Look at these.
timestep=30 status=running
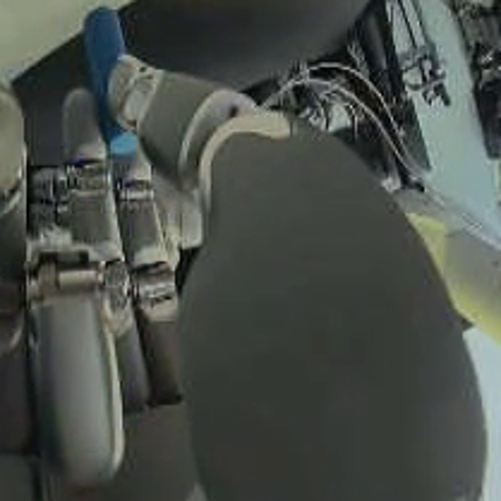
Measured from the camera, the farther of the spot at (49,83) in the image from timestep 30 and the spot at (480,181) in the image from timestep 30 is the spot at (480,181) in the image from timestep 30.
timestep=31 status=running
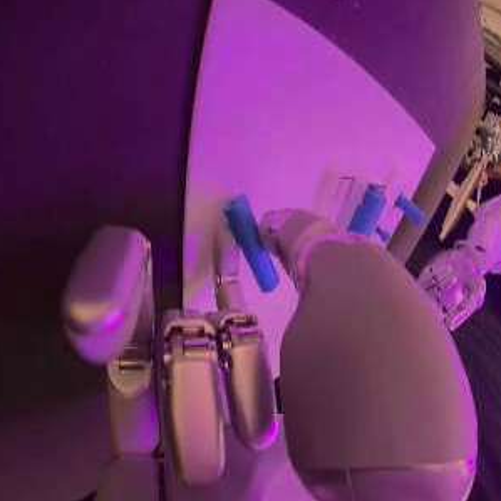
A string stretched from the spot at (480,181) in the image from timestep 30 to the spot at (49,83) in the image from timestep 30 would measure 304.8cm.
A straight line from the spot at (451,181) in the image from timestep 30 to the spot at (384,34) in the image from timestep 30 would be 226.3cm long.
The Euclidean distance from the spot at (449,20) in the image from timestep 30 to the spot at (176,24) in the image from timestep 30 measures 289.4cm.
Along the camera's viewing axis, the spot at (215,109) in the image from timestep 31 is 9.8cm out.
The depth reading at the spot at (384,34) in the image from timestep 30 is 55.2cm.
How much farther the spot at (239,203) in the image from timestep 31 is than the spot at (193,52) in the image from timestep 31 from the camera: 4.5cm.
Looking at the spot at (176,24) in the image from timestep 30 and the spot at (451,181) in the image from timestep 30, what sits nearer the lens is the spot at (176,24) in the image from timestep 30.
